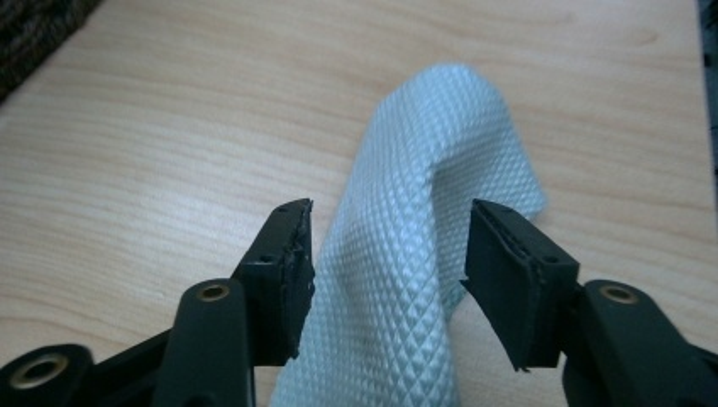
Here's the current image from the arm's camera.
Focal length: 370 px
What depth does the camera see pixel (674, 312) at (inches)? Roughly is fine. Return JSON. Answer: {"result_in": 5}
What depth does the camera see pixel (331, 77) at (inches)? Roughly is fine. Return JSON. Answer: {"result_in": 7}
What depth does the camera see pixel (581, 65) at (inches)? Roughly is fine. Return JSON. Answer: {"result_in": 7}
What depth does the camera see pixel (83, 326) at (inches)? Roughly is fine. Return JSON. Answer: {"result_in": 5}
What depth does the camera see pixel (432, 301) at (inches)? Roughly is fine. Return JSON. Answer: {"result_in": 3}
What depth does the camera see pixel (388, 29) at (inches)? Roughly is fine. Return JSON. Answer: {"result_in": 7}
